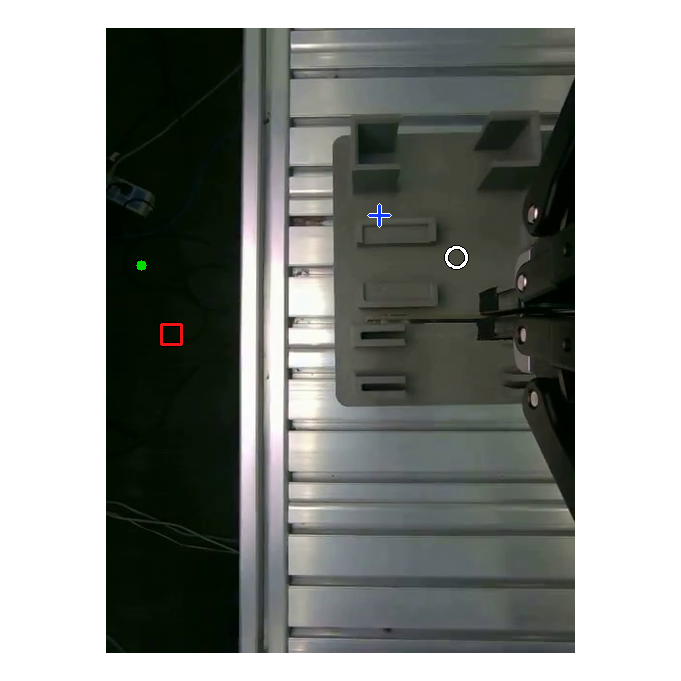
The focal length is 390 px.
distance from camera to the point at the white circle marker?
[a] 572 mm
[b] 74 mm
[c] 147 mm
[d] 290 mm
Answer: d
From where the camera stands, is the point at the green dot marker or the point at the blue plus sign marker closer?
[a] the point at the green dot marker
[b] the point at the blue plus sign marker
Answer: b
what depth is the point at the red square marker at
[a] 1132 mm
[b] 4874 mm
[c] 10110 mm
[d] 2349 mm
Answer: a
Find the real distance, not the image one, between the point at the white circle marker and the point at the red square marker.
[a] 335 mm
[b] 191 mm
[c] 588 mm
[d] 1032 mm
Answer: d
